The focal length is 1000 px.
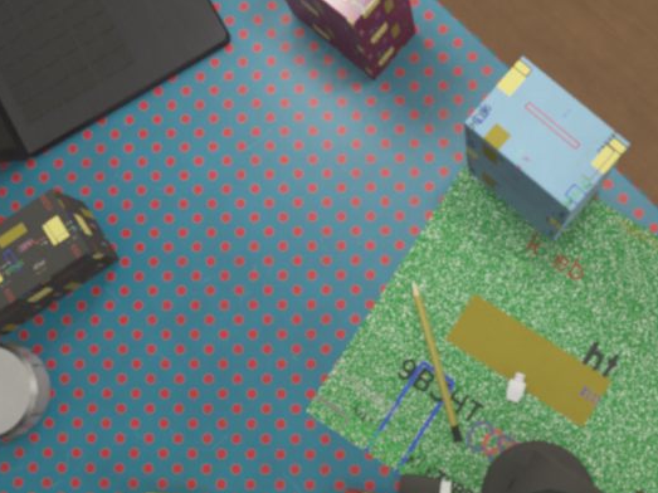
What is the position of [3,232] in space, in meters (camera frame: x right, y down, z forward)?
(-0.269, -0.012, 0.853)

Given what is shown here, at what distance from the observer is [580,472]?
0.796 metres

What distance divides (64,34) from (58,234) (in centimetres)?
20.2

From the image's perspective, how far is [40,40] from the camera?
0.932m

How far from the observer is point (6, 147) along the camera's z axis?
907 millimetres

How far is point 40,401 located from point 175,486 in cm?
13.7

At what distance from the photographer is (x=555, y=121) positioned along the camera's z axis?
689 mm

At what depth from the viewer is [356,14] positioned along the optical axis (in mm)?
747

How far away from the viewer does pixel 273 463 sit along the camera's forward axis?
0.870 meters

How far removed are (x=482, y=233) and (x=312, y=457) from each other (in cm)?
24.3

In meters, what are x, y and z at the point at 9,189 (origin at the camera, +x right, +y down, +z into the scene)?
(-0.289, -0.052, 0.934)

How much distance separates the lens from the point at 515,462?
805 mm

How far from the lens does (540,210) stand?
0.767 metres

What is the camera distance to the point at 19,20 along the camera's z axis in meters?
0.938

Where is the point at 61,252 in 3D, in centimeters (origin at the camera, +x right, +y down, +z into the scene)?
(-22.0, 0.5, 84.4)
